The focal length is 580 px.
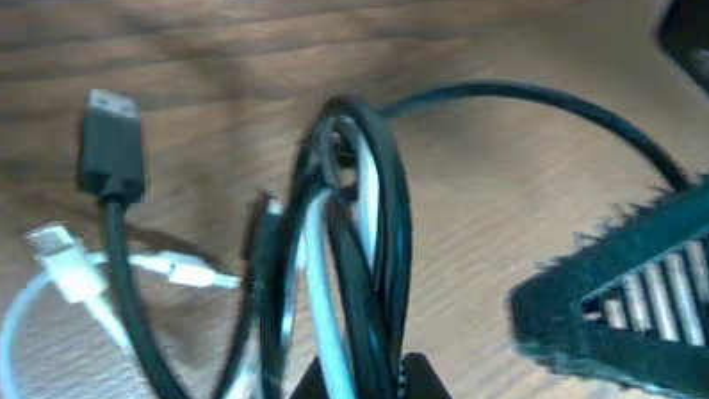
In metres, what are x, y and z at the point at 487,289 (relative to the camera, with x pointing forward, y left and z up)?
(0.273, -0.063, -0.042)

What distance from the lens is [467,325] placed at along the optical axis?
0.869ft

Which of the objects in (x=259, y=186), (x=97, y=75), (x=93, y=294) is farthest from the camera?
(x=259, y=186)

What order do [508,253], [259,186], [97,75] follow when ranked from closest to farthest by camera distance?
1. [97,75]
2. [259,186]
3. [508,253]

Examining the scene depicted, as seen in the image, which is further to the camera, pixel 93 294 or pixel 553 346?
pixel 93 294

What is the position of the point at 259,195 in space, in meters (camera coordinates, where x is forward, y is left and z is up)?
(0.227, 0.037, 0.002)

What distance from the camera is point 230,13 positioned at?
0.232 meters

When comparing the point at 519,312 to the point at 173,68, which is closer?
the point at 519,312

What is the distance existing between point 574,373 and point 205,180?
0.476 feet

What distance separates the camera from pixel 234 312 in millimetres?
217

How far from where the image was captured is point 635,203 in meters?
0.332

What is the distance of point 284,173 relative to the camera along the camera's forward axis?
23.3 cm

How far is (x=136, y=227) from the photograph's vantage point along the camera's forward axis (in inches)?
8.08

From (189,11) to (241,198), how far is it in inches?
2.96

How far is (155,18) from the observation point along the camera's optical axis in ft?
0.712

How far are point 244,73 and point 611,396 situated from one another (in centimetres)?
24.7

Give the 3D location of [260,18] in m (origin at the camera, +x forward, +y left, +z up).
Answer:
(0.237, 0.038, 0.074)

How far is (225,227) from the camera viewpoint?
0.219m

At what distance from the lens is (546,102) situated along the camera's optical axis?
1.011ft

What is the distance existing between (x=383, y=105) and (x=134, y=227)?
4.62 inches

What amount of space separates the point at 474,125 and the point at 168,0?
150 mm

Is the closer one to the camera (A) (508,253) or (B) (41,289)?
(B) (41,289)

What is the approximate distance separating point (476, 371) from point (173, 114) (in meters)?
0.172
